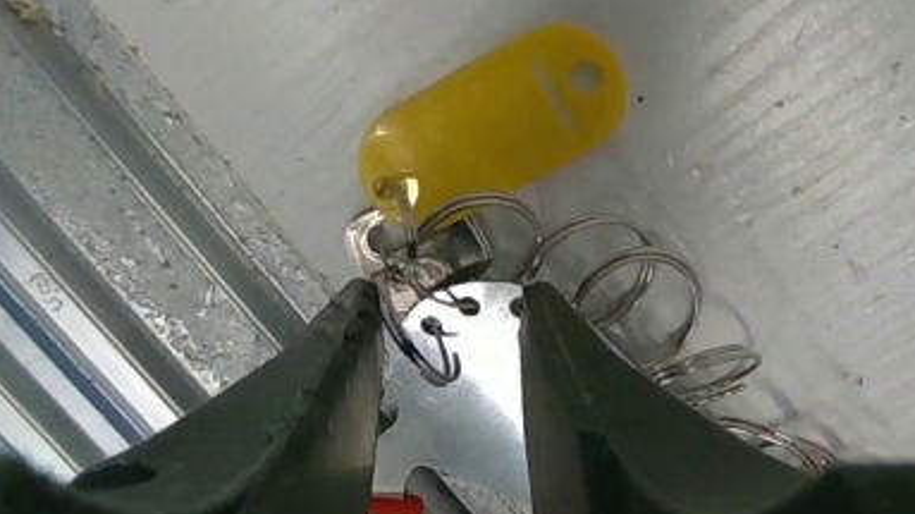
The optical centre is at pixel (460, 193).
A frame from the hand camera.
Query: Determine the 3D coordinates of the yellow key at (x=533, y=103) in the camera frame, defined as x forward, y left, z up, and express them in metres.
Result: [0.154, -0.012, 0.015]
